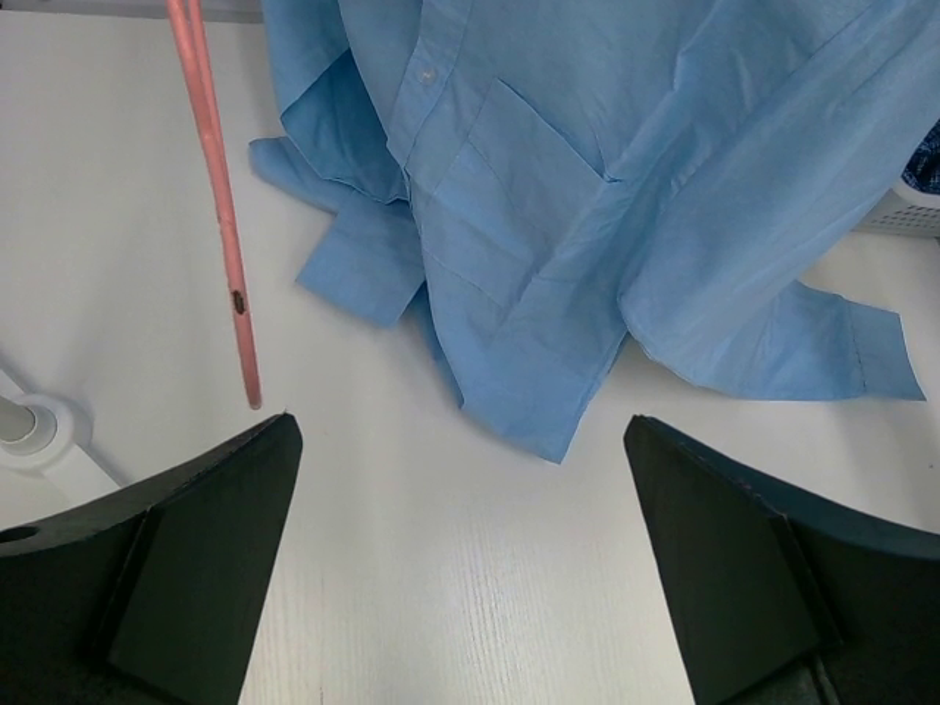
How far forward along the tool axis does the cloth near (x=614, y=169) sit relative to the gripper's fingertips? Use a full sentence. Ignoring sideways offset, the cloth near (x=614, y=169) is ahead of the fingertips along the tool axis by 20.5 centimetres.
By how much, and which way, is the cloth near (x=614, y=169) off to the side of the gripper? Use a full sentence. To line the gripper up with the cloth near (x=614, y=169), it needs to move 8.0 centimetres to the right.
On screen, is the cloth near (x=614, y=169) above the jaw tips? Yes.
